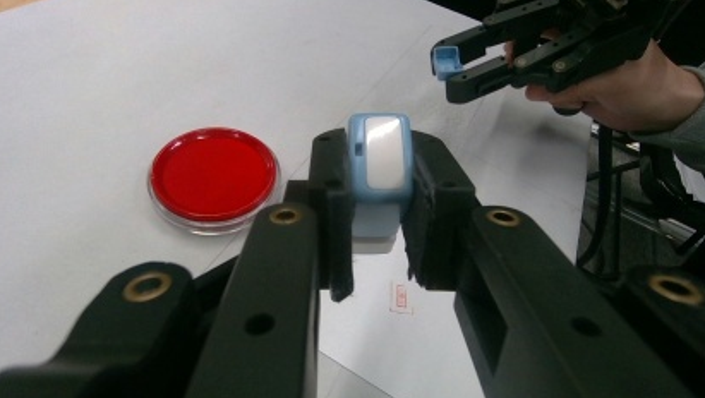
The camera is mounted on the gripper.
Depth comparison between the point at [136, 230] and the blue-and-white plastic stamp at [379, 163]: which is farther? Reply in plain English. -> Looking at the point at [136, 230] and the blue-and-white plastic stamp at [379, 163], the one further back is the point at [136, 230].
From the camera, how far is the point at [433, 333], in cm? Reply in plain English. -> The range from the camera to the point at [433, 333] is 20.9 cm.
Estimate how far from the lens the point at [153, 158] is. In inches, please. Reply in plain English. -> The z-distance from the camera to the point at [153, 158] is 9.7 in.
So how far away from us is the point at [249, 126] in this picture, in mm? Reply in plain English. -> The point at [249, 126] lies at roughly 281 mm from the camera.
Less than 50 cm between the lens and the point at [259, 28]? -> yes
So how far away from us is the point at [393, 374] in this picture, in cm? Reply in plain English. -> The camera sees the point at [393, 374] at a depth of 19.1 cm.
